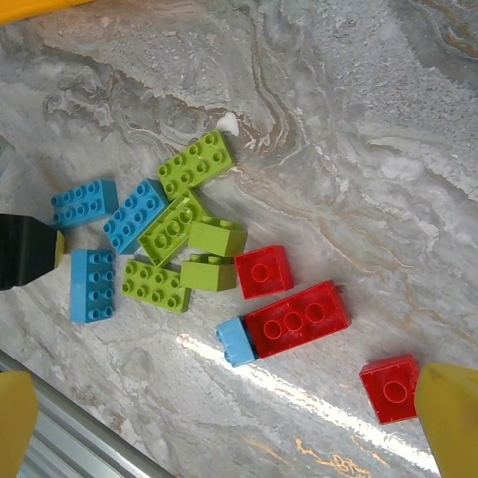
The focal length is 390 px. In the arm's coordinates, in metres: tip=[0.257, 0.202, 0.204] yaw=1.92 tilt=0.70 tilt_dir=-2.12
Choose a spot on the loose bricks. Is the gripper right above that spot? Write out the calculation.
Loose bricks: at (208, 238)
Where the gripper would land: (355, 310)
Offset right in the picture ≈ -0.093 m
Offset up in the picture ≈ 0.052 m
Picture right, in the arm's axes = (cos(yaw), sin(yaw)) = (cos(1.92), sin(1.92)) = (-0.342, 0.940)
Picture up, in the arm's axes = (-sin(yaw), cos(yaw)) = (-0.940, -0.342)
Move = offset right × picture right + offset up × picture up = -0.093 × (-0.342, 0.940) + 0.052 × (-0.940, -0.342) = (-0.017, -0.105) m
New position = tip + move = (0.257, 0.202) + (-0.017, -0.105) = (0.240, 0.097) m
Distance to move = √((-0.017)² + (-0.105)²) = 0.106 m
Lined up (within 0.02 m)? 0.106 ≥ 0.02, so no
